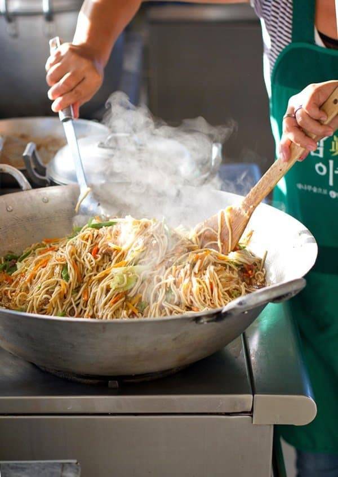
- Looking at this photo, is the metal spatula located at [86, 192] or the wok handle located at [256, 301] farther from where the picture was taken?
- The more distant is the metal spatula.
- Measure the metal pot located at [125, 162] for me, longest side.
- 39 centimetres.
